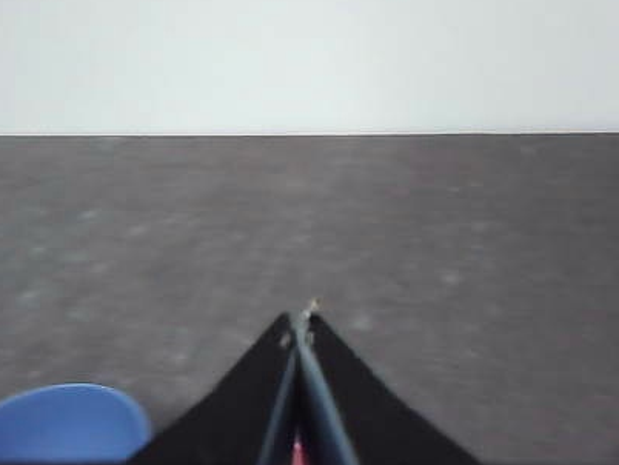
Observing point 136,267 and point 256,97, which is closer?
point 136,267

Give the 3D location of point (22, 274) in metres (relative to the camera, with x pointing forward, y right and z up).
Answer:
(0.669, -0.276, -0.041)

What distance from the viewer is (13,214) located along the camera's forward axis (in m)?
0.772

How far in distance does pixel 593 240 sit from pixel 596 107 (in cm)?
21.8

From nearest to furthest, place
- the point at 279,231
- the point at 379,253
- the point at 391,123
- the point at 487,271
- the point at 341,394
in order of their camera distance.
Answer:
the point at 341,394 → the point at 487,271 → the point at 379,253 → the point at 279,231 → the point at 391,123

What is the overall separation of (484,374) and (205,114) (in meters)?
0.523

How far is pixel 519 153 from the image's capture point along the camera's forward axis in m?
0.738

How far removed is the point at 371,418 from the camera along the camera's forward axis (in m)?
0.091

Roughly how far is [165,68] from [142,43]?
0.040 meters

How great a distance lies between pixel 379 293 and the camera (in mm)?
577

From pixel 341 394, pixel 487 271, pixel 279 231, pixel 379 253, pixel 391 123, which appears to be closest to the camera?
pixel 341 394

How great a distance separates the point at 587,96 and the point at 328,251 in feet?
1.117

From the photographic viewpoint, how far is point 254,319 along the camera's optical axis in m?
0.569

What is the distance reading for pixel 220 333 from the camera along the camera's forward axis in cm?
56.0

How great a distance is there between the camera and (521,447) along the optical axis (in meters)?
0.435

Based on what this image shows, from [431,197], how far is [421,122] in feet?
0.496

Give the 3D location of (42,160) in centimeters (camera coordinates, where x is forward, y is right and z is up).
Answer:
(88.4, -34.3, 9.2)

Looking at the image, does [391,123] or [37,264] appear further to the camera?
[391,123]

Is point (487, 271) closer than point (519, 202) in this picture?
Yes

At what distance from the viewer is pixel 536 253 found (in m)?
0.591

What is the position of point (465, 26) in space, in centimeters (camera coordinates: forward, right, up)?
(73.4, 16.7, 22.0)

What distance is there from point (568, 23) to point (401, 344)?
40.1cm

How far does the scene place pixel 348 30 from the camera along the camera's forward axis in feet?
2.519
